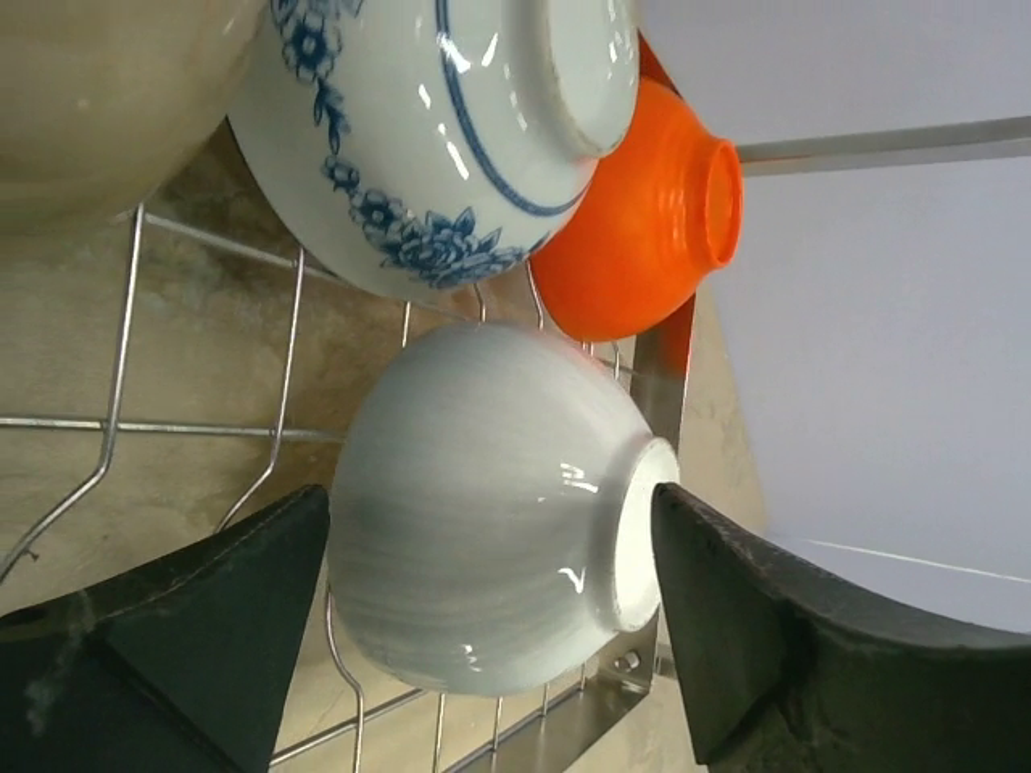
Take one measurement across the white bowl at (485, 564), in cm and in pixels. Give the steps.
True size ≈ 9.7 cm
Opposite edges: (471, 694), (529, 331)
Size in the image = √((529 − 471)² + (694 − 331)²) = 368 px
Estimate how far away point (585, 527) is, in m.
0.153
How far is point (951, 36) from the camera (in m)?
0.374
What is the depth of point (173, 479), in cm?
17.4
